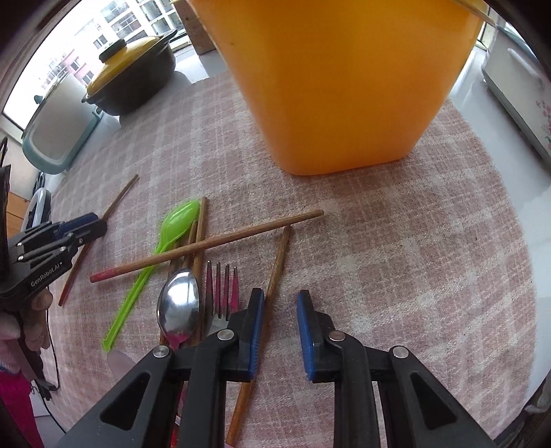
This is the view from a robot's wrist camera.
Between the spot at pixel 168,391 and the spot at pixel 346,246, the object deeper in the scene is the spot at pixel 346,246.
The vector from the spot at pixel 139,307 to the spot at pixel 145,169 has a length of 5.3 in.
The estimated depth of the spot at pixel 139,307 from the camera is 5.7 in.
